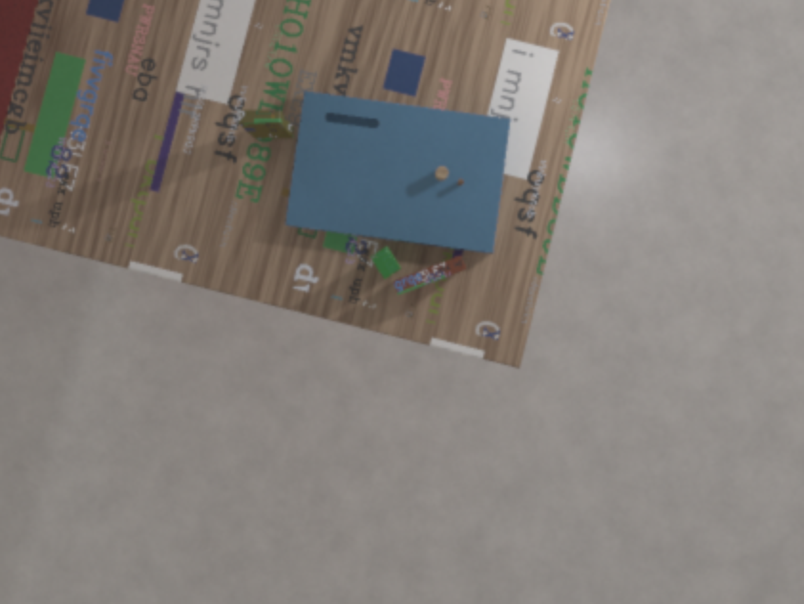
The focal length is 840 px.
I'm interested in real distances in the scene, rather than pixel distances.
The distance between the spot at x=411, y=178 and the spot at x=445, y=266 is 9.6cm.
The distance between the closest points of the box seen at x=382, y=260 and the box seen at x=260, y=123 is 14.6cm.
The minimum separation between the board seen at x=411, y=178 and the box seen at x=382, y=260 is 0.8cm.
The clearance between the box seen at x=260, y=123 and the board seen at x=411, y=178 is 0.7cm.
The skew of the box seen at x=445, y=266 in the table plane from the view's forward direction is 70 degrees.
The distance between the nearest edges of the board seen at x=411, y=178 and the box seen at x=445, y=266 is 0.7cm.
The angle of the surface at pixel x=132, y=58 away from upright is 90 degrees.
